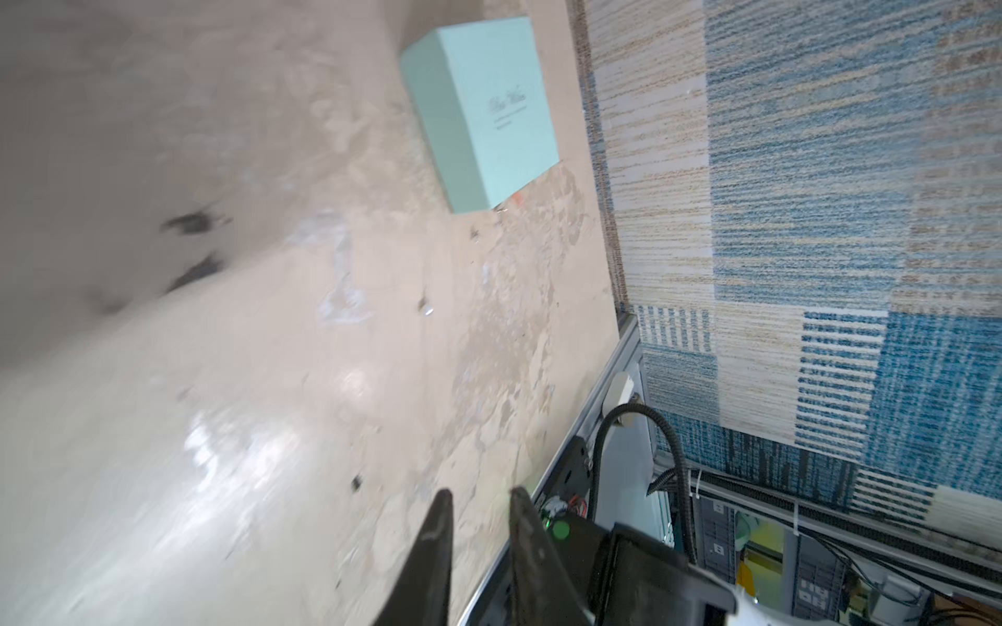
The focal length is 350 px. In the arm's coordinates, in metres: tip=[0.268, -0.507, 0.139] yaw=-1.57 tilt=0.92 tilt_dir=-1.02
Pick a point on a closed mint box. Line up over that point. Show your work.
Closed mint box: at (489, 108)
Going straight down, the gripper lands at: (308, 407)
Gap right in the image ≈ 0.088 m
Gap up in the image ≈ 0.152 m
Image right, in the arm's axes = (cos(yaw), sin(yaw)) = (cos(-1.57), sin(-1.57)) = (0.001, -1.000)
Image up, in the arm's axes = (-sin(yaw), cos(yaw)) = (1.000, 0.001)
Move = gap right * image right + gap up * image up = 0.088 * (0.001, -1.000) + 0.152 * (1.000, 0.001) = (0.152, -0.088) m
Goal = tip + move = (0.268, -0.507) + (0.152, -0.088) = (0.420, -0.595) m
Distance to move = sqrt(0.152^2 + (-0.088)^2) = 0.176 m
Already lined up (within 0.02 m)? 0.176 >= 0.02, so no
